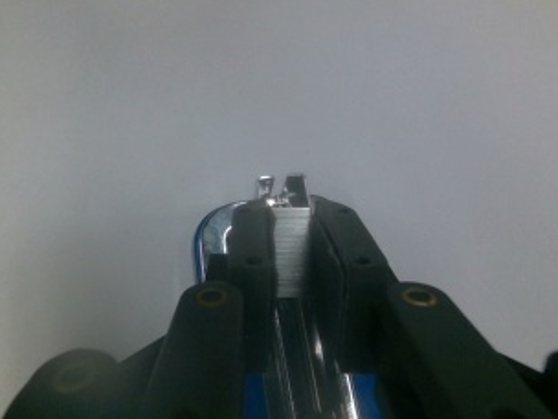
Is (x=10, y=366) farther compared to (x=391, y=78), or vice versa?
(x=391, y=78)

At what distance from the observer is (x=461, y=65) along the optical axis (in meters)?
0.199

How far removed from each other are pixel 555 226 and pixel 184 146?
0.509ft

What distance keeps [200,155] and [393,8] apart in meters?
0.132

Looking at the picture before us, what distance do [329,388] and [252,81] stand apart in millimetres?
138

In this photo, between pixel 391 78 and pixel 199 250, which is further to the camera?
pixel 391 78

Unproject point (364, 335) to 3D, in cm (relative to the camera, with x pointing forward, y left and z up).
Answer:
(7.6, -1.6, -2.3)

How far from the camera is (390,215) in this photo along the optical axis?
16.2cm

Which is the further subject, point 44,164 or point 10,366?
point 44,164

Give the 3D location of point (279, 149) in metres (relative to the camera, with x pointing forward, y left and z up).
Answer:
(0.169, 0.000, 0.025)

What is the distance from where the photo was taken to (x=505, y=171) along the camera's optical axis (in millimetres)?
176

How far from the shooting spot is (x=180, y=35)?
190 millimetres

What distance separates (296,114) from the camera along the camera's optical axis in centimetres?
17.8

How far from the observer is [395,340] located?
0.065m

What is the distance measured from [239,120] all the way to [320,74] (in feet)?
0.152

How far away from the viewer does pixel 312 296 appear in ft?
0.304

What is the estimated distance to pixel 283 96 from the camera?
181 mm

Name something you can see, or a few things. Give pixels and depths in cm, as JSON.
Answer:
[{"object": "silvery staple strip", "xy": [289, 252], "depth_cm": 9.4}]
